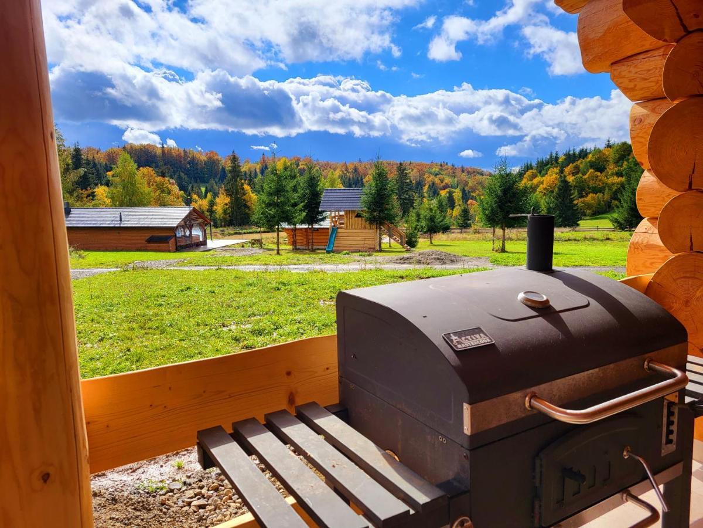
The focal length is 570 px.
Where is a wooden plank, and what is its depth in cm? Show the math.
Position in the image: (201, 398)
Edge pixels: (88, 430), (334, 360)
Size in pixels = √((334 - 88)² + (430 - 360)²) = 256 px
Real size ≈ 82.6 cm
Depth = focal length · real size / size in pixels = 570 · 82.6 / 256 = 183.9 cm
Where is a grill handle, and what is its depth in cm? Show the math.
Position in the image: (616, 401)
Edge pixels: (528, 408), (686, 379)
Size in pixels = √((686 - 528)² + (408 - 379)²) = 161 px
Real size ≈ 42.6 cm
Depth = focal length · real size / size in pixels = 570 · 42.6 / 161 = 150.8 cm
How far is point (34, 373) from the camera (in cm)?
128.9
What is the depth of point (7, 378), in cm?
127.2
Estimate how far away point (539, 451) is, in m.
1.554
